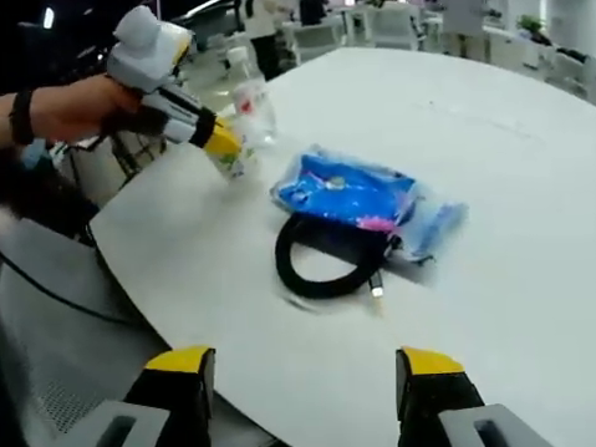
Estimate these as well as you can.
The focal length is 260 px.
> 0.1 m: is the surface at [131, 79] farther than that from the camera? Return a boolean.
True
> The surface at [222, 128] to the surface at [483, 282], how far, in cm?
It's about 32.4 cm.
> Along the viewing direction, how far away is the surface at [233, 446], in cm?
I'd say 15.0 cm.
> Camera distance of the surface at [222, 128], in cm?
That's 28.1 cm.
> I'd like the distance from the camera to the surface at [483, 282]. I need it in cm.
About 20.7 cm from the camera.
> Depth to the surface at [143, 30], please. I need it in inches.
6.2 in, roughly.
